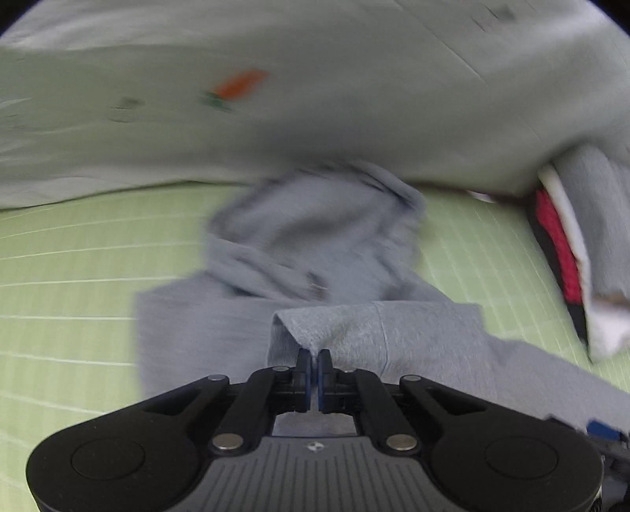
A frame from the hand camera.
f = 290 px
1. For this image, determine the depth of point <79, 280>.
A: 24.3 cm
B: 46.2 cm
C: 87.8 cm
A
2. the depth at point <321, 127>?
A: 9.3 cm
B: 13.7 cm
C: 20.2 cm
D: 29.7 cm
D
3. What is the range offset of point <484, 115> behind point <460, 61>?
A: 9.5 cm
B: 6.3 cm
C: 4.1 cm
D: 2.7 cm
B
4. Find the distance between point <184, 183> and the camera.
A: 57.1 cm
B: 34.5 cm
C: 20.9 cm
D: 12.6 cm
B
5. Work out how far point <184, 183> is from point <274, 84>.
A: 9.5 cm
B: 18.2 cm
B
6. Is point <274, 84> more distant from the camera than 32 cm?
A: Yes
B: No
B
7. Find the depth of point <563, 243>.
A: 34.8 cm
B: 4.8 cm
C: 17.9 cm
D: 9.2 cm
A
